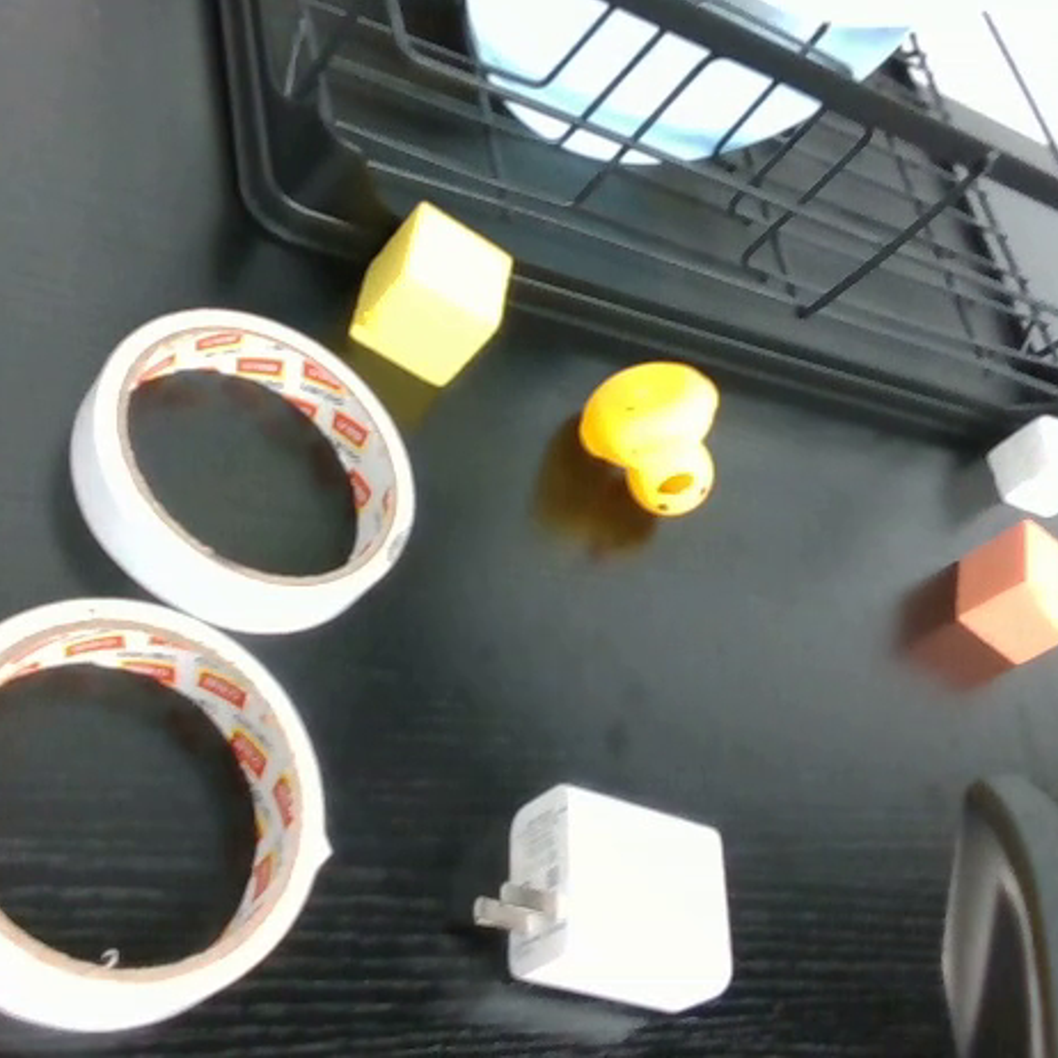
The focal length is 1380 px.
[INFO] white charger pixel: <619, 898>
